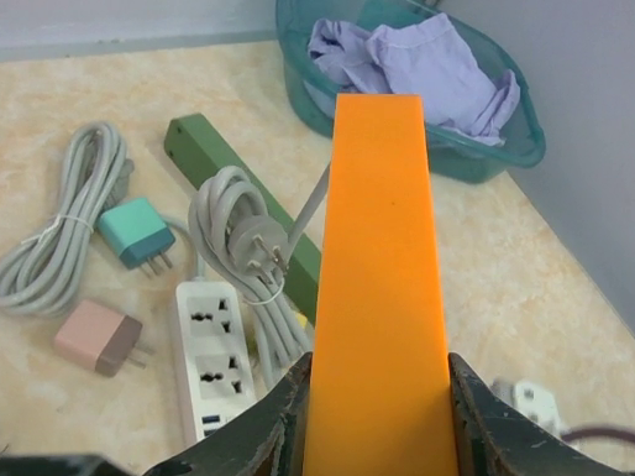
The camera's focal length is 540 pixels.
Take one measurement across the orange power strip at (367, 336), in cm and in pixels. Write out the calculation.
Real size ≈ 2.9 cm
Endpoints: (315, 336), (446, 336)
Size in pixels = 446 - 315 = 131 px
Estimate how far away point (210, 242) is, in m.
0.280
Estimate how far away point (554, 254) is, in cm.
75.6
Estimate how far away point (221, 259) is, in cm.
28.7
